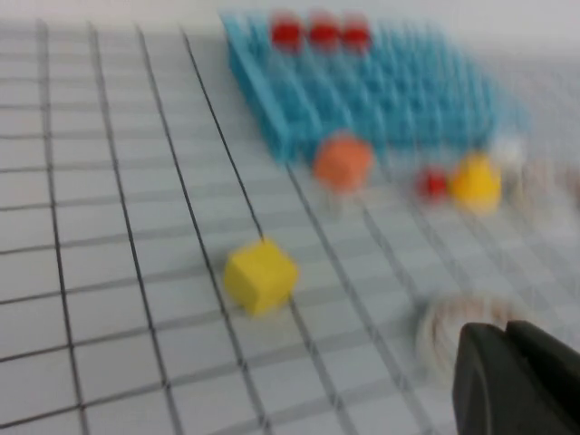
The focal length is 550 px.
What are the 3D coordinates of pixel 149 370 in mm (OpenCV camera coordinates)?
(-84, 87, 326)

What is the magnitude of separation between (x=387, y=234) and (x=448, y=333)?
0.10 m

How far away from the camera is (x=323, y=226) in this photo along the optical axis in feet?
1.44

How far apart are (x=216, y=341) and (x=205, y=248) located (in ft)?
0.25

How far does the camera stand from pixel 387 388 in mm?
350

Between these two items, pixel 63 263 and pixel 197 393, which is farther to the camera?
pixel 63 263

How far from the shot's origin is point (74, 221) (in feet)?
1.28

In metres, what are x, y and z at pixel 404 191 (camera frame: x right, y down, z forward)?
(0.101, -0.028, 0.495)

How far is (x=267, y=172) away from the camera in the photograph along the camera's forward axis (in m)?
0.48

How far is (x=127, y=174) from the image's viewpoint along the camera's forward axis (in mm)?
435

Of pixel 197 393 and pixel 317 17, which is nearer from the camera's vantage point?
pixel 197 393

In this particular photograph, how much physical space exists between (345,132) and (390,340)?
191 mm

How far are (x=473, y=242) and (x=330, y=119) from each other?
0.16 m

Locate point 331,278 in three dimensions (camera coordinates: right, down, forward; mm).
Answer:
(29, 41, 404)

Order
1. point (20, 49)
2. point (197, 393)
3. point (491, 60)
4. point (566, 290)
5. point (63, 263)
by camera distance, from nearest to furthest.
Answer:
point (197, 393) < point (63, 263) < point (566, 290) < point (20, 49) < point (491, 60)

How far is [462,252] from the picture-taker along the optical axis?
1.504 feet

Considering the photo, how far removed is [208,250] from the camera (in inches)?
15.68

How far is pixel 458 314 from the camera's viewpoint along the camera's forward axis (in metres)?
0.40

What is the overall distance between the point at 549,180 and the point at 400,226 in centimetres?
18.5

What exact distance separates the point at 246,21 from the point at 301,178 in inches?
8.34

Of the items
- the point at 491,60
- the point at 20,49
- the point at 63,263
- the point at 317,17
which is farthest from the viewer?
the point at 491,60

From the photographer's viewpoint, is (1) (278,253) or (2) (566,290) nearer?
(1) (278,253)

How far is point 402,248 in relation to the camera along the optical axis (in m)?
0.45
